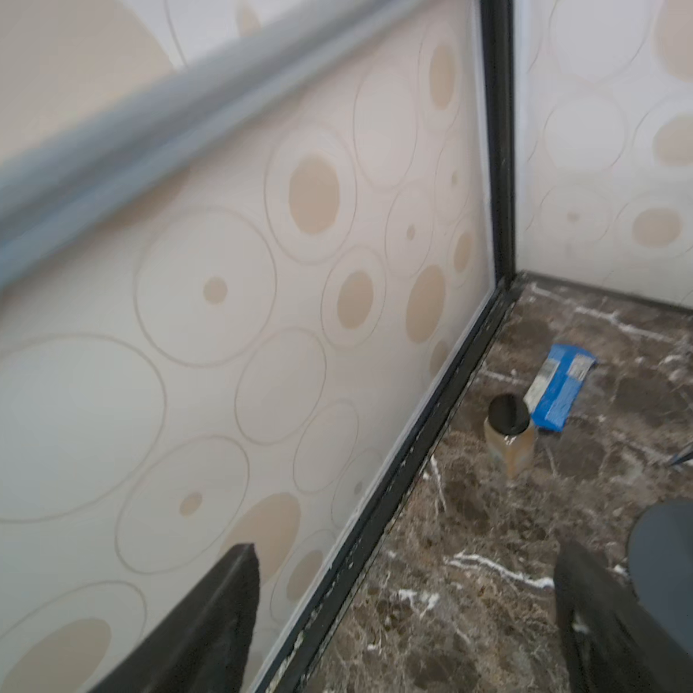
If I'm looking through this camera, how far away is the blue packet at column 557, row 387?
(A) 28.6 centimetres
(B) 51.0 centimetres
B
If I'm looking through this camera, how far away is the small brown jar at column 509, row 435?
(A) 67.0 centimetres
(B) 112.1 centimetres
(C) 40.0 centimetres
C
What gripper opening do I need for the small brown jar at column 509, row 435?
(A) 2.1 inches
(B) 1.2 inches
A
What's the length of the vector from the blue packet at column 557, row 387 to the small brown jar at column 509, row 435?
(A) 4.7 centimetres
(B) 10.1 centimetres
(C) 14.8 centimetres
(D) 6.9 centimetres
C
